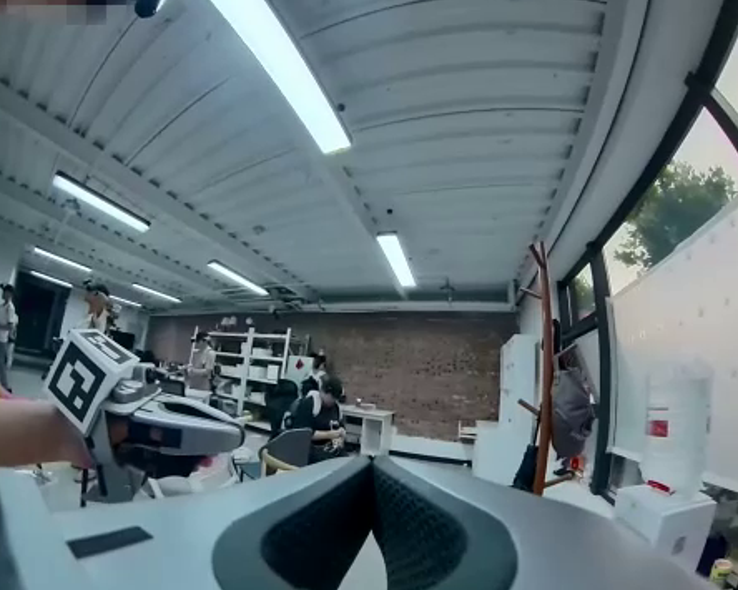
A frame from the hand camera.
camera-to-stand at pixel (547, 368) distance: 65 cm
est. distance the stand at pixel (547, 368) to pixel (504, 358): 315 cm
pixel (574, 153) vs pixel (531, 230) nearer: Pixel (574, 153)
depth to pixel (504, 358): 336 cm
